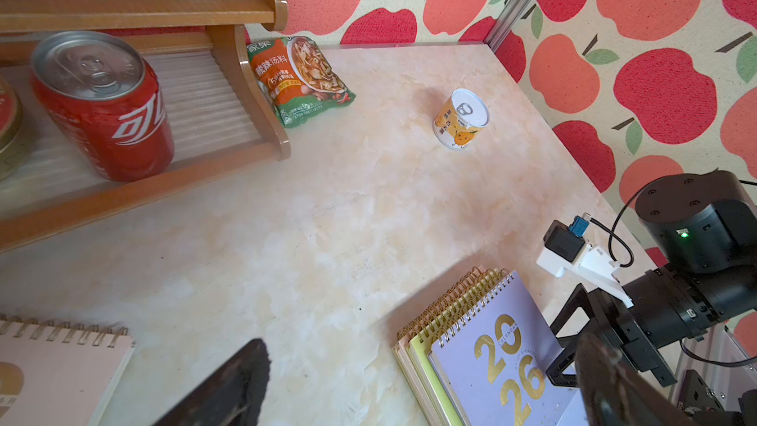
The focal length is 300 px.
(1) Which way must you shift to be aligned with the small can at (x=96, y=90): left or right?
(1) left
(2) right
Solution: (1)
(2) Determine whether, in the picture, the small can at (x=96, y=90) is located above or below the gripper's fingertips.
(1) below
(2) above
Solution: (2)
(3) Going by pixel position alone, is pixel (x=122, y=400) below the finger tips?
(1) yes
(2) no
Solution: (1)
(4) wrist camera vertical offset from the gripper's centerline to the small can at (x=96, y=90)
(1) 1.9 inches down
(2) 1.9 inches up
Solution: (2)
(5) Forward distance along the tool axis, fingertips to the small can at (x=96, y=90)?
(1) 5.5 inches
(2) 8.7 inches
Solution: (1)
